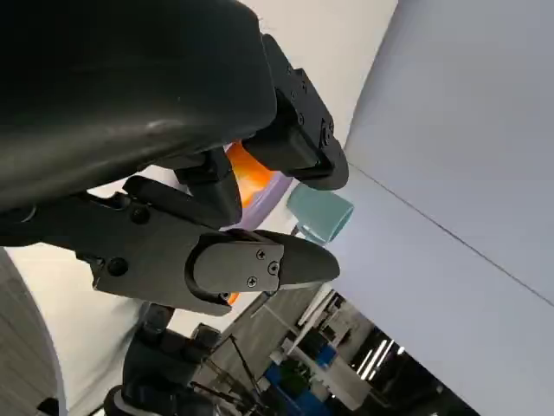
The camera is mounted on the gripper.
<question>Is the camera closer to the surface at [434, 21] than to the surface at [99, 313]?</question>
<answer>no</answer>
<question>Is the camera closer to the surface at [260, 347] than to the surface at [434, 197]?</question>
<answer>no</answer>
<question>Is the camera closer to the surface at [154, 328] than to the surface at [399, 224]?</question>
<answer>yes</answer>
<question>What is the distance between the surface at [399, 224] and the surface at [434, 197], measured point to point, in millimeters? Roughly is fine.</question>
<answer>104 millimeters</answer>
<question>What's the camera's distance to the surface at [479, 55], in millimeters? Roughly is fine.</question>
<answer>460 millimeters</answer>
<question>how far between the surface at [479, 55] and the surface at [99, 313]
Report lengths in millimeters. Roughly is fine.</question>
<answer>563 millimeters</answer>
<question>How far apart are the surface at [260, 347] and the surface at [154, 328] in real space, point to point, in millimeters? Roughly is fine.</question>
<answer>4740 millimeters</answer>
